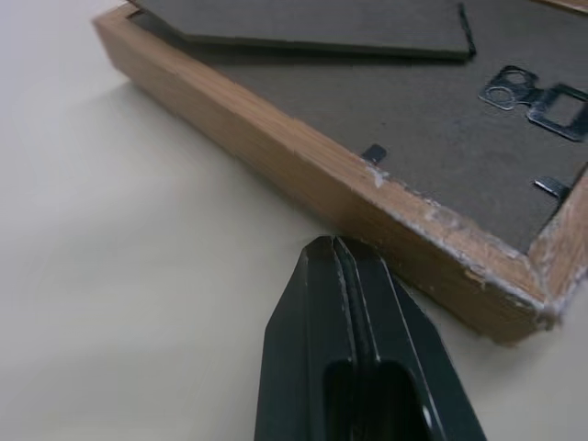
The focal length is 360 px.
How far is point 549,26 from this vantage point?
0.427 feet

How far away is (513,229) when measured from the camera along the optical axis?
84 millimetres

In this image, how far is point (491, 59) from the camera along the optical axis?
11.8 cm

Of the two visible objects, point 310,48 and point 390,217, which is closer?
point 390,217

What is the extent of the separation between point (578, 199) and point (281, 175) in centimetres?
7.1

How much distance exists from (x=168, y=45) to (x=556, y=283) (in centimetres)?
12.7

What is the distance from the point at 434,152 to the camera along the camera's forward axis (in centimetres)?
9.7

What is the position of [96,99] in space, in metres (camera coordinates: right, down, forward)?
(-0.079, -0.049, 0.144)

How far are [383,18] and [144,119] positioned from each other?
94 mm

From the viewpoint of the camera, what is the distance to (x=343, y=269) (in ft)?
0.24

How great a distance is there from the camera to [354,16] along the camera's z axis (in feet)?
0.40

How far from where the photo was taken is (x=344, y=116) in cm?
10.5

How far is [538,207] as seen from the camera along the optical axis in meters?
0.09

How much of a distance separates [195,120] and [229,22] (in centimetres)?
3.3

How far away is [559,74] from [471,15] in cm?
4.0

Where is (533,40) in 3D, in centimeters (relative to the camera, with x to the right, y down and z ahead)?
(8.3, -6.3, 12.4)

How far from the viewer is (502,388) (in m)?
0.08

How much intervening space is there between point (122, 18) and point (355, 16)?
0.08m

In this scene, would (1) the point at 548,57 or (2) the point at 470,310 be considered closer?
(2) the point at 470,310

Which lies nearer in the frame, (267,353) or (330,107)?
(267,353)

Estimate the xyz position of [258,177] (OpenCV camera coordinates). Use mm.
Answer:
(-12, -14, 119)
